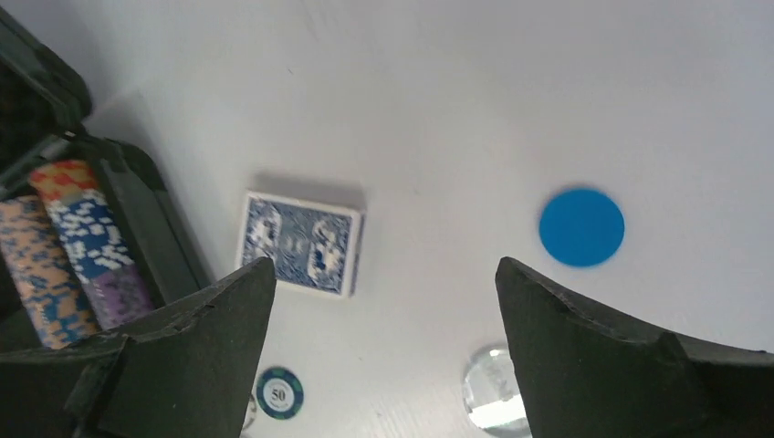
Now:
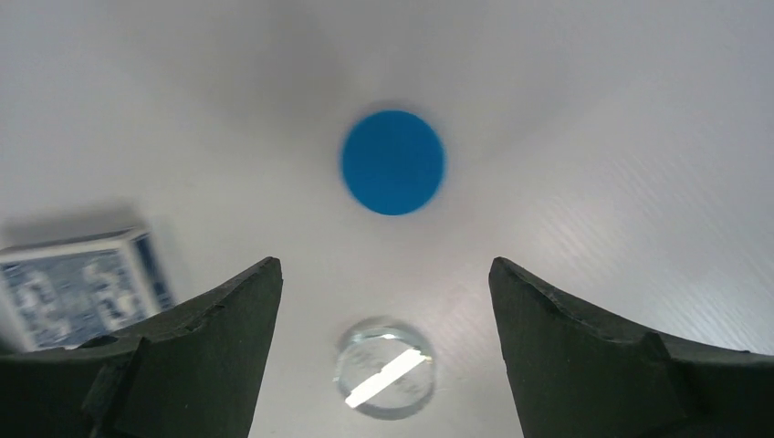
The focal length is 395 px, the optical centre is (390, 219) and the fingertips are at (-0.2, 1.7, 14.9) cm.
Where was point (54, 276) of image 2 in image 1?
[288, 220]
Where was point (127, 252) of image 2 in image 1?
[355, 222]
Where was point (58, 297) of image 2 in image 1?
[281, 236]
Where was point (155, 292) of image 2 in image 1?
[354, 260]
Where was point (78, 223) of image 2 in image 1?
[316, 189]
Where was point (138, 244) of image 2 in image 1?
[361, 219]
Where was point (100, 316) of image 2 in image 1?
[308, 262]
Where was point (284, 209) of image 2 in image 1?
[480, 234]
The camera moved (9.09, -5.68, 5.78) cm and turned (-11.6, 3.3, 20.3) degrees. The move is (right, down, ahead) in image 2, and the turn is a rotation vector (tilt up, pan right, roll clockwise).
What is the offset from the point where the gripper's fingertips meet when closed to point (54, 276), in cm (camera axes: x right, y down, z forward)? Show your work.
Same point in image 1: (288, 220)
Lens distortion: small
With the camera's turn undone = (288, 220) rotated by (11.6, -3.3, -20.3) degrees = (255, 181)
Parallax in x = 255 - 54 = 201 px
Pixels from centre = 255 - 390 = -135 px
Depth = (focal length * move right - pixels from centre * move ahead) / parallax = (395 * 9.09 - (-135) * 5.78) / 201 = (3590.55 - (-780.3)) / 201 = 4370.85 / 201 = 21.7 cm
Right of the camera ≈ -18.7 cm
Down from the camera ≈ 3.2 cm
Offset = (right, down, depth) - fingertips = (-18.7, 3.2, 21.7) - (-0.2, 1.7, 14.9) = (-18.5, 1.5, 6.8) cm
Would the fingertips close on that exact spot? no
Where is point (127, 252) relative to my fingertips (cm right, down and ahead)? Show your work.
Same point in image 1: (355, 222)
Lens distortion: small
With the camera's turn undone = (355, 222) rotated by (11.6, -3.3, -20.3) degrees = (321, 159)
Parallax in x = 321 - 127 = 194 px
Pixels from centre = 321 - 390 = -69 px
Depth = (focal length * move right - pixels from centre * move ahead) / parallax = (395 * 9.09 - (-69) * 5.78) / 194 = (3590.55 - (-398.82)) / 194 = 3989.37 / 194 = 20.6 cm
Right of the camera ≈ -13.9 cm
Down from the camera ≈ 1.7 cm
Offset = (right, down, depth) - fingertips = (-13.9, 1.7, 20.6) - (-0.2, 1.7, 14.9) = (-13.7, 0.0, 5.7) cm
Would the fingertips close on that exact spot? no
